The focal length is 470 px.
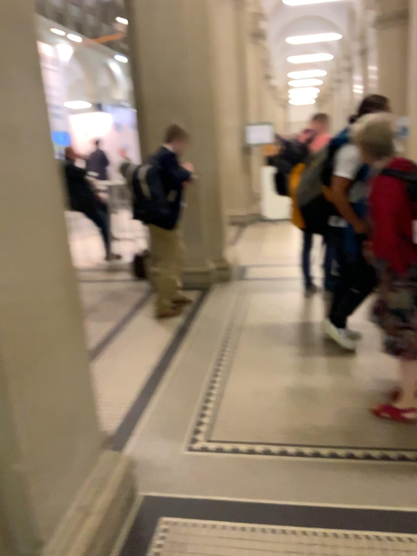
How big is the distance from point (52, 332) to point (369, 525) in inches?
57.0

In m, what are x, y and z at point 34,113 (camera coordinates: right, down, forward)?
(-0.57, -0.53, 1.53)

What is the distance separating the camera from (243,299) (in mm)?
4641

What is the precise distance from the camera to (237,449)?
2.38m

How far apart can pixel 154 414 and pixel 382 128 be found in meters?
1.96

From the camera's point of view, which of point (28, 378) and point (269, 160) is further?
point (269, 160)

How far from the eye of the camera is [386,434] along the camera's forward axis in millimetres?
2418

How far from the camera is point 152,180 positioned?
3.85m

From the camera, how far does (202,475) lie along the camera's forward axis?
2209 mm

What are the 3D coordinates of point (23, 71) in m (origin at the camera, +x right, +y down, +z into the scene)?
(-0.58, -0.64, 1.47)

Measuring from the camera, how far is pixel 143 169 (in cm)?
386

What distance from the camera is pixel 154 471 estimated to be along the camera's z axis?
2254 millimetres

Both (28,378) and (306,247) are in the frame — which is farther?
(306,247)

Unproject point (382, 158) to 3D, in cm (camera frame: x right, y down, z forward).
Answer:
(82, -56, 224)

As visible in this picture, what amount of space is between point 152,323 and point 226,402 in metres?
1.56

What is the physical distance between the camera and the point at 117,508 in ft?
6.27

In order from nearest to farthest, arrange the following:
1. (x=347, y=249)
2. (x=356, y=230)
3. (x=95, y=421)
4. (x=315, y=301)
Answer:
(x=95, y=421)
(x=356, y=230)
(x=347, y=249)
(x=315, y=301)

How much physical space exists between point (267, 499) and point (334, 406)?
0.85m

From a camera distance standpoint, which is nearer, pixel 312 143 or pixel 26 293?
pixel 26 293

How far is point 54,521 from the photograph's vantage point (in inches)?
62.4

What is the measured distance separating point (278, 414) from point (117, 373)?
1218mm

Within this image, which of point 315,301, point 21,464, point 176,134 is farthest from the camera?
point 315,301

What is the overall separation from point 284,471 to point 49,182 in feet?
5.38
